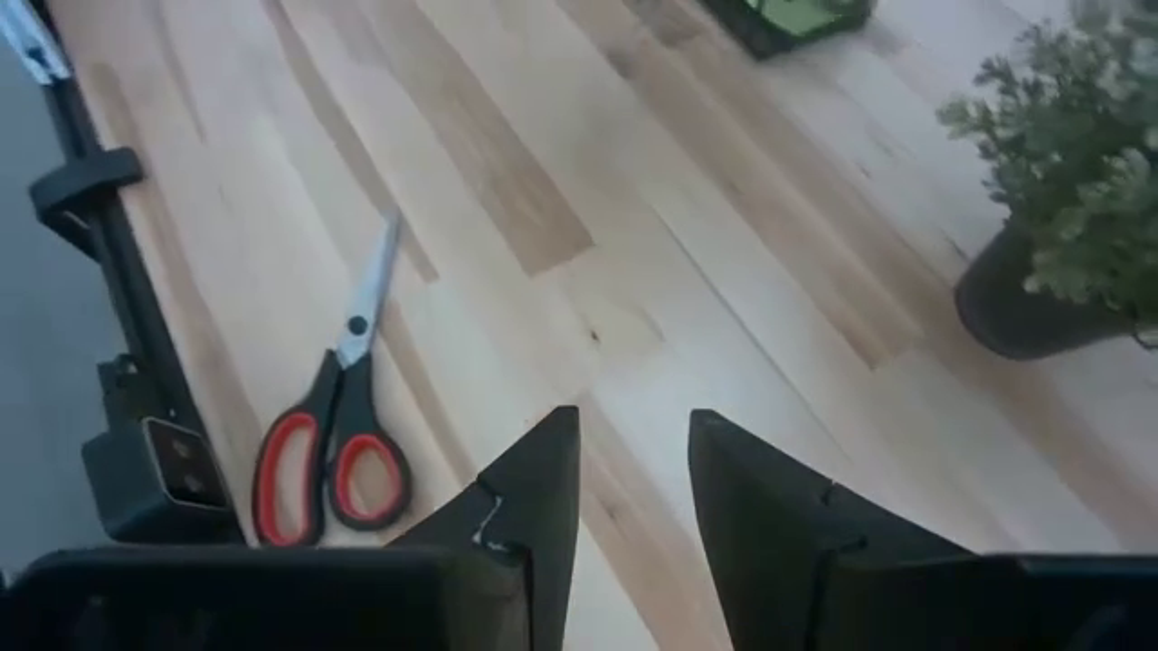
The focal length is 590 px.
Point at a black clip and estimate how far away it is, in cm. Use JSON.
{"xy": [78, 187], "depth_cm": 34.2}
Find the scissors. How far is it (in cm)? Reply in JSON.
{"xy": [332, 416], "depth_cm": 29.4}
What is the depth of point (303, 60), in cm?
40.3
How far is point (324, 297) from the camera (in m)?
0.329
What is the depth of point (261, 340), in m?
0.317
